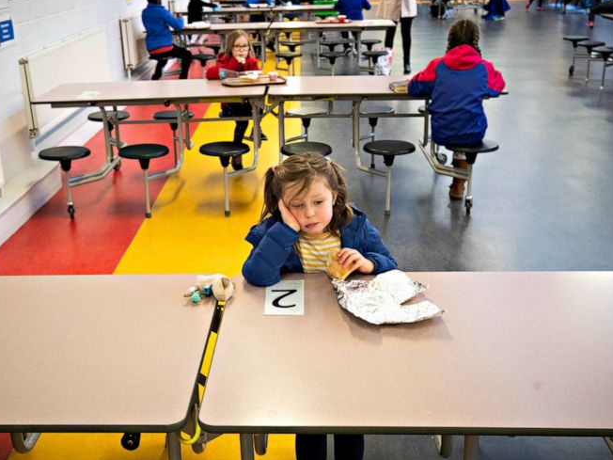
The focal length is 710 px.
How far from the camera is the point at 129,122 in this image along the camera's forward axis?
5.50m

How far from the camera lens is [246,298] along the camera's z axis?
1.93m

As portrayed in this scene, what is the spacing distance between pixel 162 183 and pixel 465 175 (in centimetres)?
227

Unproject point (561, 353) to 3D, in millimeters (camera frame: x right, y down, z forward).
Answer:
(579, 280, 1640)

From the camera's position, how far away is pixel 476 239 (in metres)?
4.36

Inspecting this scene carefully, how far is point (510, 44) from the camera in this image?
12636 millimetres

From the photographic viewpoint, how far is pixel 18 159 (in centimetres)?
512

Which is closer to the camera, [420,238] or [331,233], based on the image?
[331,233]

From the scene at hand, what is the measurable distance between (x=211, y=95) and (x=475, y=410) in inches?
149

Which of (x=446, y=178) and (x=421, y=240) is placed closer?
(x=421, y=240)

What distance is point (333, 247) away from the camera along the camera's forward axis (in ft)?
6.93

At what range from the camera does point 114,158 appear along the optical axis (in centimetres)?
549

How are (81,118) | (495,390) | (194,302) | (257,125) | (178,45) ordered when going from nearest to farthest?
(495,390) → (194,302) → (257,125) → (81,118) → (178,45)

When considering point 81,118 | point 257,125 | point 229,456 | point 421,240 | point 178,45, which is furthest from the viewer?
point 178,45

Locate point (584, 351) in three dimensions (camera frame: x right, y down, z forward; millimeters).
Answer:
(633, 277, 1650)

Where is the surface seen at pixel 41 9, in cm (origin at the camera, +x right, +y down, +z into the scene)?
(-220, -183, 586)

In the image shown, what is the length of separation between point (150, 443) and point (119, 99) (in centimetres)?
292

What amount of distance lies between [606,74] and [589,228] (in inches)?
240

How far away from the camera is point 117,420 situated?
139 cm

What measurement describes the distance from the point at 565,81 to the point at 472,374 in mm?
8620

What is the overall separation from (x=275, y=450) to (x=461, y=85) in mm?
2925

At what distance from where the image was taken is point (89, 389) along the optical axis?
4.93 ft

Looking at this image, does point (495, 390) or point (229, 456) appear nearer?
point (495, 390)
